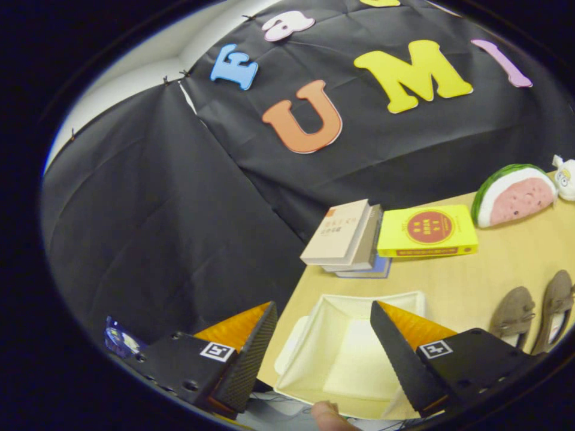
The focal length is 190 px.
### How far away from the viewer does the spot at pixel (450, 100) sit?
approximately 35.1 cm

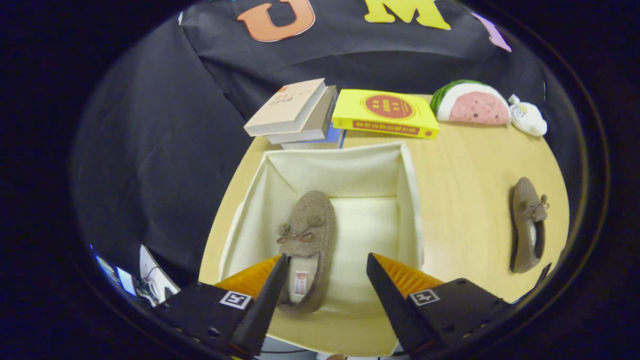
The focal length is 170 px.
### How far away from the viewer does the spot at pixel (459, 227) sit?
approximately 22.3 cm

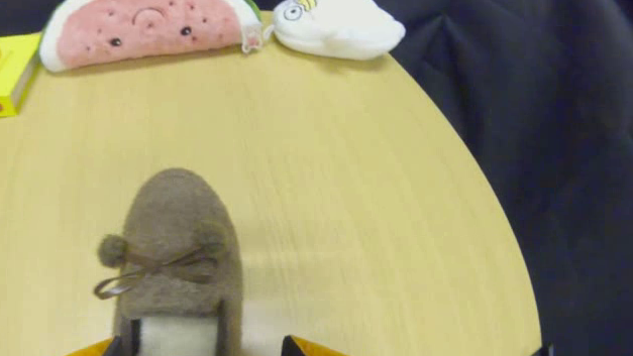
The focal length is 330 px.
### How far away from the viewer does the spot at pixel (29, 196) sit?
approximately 21.5 cm

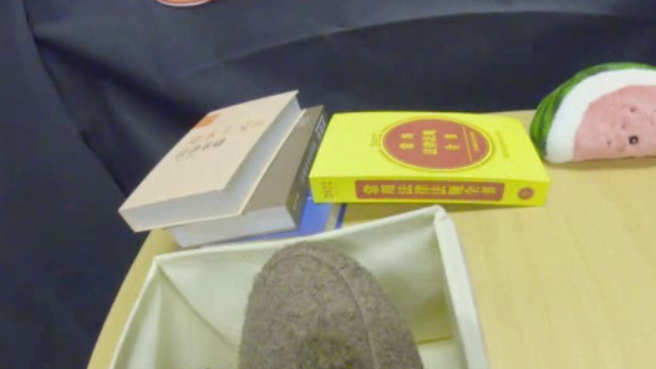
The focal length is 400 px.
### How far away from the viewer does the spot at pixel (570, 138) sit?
approximately 43.7 cm

